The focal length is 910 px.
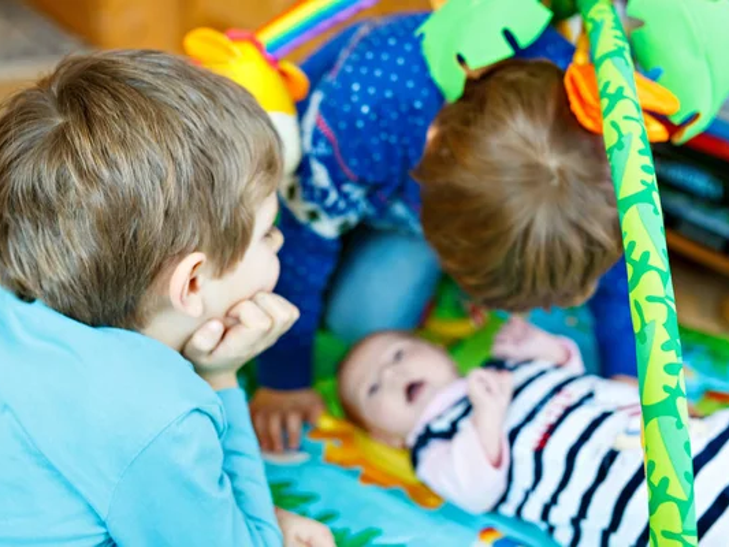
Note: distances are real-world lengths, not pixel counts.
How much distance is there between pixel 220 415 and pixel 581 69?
0.40 m

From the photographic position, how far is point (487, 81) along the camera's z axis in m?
0.83

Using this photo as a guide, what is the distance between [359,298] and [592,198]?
474mm

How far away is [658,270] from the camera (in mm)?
568

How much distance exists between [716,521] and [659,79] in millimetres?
382

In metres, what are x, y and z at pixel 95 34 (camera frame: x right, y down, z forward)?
(-0.62, -0.55, 2.08)

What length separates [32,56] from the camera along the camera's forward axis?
6.80 feet

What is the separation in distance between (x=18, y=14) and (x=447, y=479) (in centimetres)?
192

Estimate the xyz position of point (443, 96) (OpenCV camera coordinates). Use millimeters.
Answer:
(80, -178, 918)

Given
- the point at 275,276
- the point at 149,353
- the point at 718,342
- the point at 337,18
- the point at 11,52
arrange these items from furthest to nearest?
the point at 11,52, the point at 718,342, the point at 337,18, the point at 275,276, the point at 149,353

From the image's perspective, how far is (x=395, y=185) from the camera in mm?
990

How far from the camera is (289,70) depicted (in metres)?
0.90

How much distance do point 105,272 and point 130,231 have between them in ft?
0.12

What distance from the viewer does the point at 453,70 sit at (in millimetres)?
820

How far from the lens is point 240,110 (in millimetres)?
683

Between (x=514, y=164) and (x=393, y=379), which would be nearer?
(x=514, y=164)

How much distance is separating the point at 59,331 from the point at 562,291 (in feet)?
1.49

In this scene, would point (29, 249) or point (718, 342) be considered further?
point (718, 342)

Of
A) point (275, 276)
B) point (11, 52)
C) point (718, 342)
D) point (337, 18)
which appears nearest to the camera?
point (275, 276)

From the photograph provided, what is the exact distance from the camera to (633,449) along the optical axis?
85cm

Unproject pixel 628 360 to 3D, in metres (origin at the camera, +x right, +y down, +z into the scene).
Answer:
(0.30, 0.10, 1.04)

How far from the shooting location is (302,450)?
1.01 meters

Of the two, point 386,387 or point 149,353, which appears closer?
point 149,353
